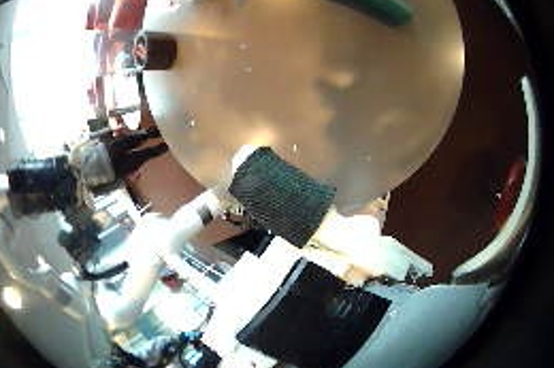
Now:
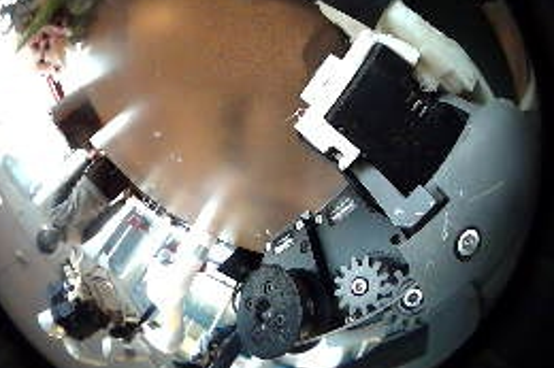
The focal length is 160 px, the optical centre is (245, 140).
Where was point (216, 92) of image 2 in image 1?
[292, 21]
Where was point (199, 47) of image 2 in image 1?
[289, 4]
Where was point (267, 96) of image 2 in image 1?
[313, 21]
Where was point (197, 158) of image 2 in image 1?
[263, 66]
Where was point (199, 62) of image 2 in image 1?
[288, 10]
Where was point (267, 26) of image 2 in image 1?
out of view
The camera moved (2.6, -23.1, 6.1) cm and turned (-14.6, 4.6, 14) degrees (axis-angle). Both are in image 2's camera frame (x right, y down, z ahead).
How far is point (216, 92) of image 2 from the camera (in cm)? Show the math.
In image 1: (292, 21)
Lens distortion: too large to triangulate
Estimated depth: about 11.0 cm
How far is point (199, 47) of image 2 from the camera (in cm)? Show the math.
In image 1: (289, 4)
Lens distortion: too large to triangulate
Estimated depth: about 9.2 cm
